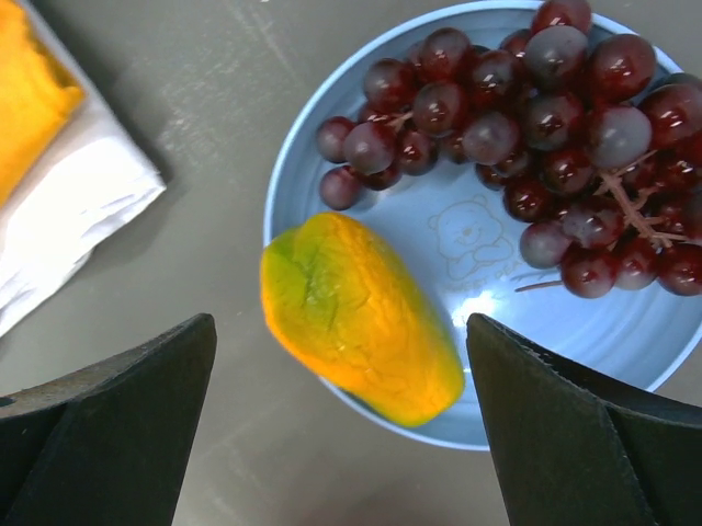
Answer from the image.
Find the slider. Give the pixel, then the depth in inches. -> not in view
Where in the image do you see an orange-yellow mango, and how far from the camera (in inches)? -> (357, 318), 6.4 inches
What is the depth separation between the spot at (637, 129) and the spot at (94, 238), the farther of the two? -> about 3.4 inches
